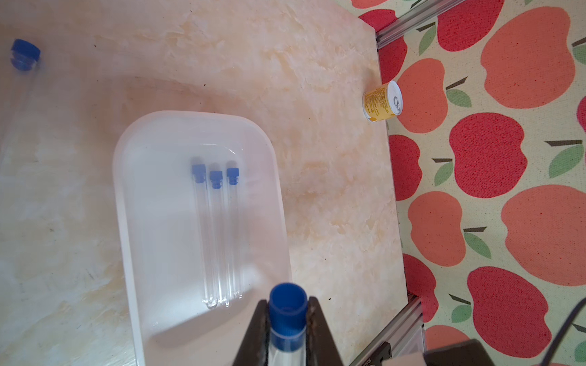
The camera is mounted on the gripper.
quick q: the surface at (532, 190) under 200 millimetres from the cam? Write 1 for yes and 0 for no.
0
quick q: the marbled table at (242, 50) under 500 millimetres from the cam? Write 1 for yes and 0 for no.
1
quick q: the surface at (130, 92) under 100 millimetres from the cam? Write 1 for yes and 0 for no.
0
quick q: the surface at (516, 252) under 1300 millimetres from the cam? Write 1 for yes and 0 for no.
1
